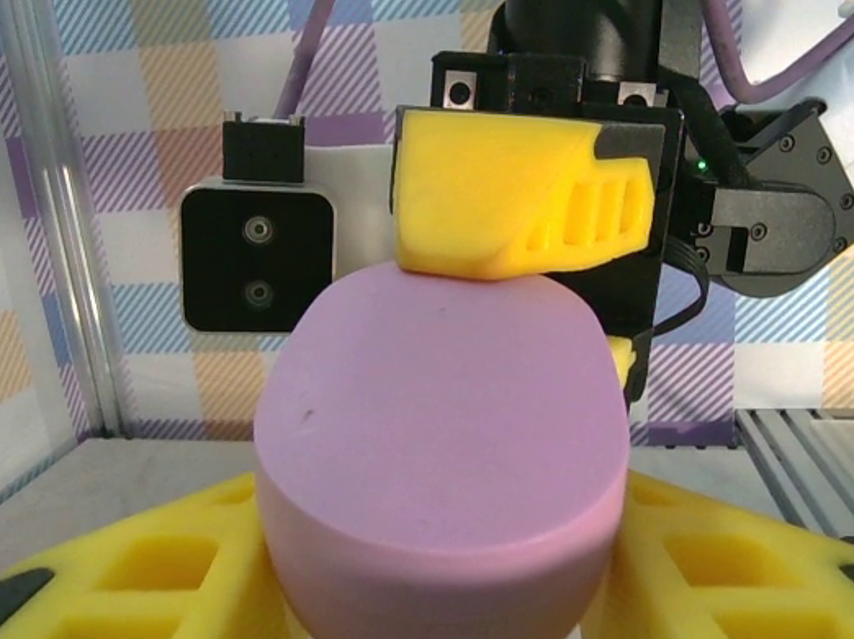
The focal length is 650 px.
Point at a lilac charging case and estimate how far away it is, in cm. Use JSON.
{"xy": [440, 422], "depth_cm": 6.6}
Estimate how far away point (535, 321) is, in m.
0.08
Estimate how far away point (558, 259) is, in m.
0.10
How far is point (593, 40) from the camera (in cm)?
22.0
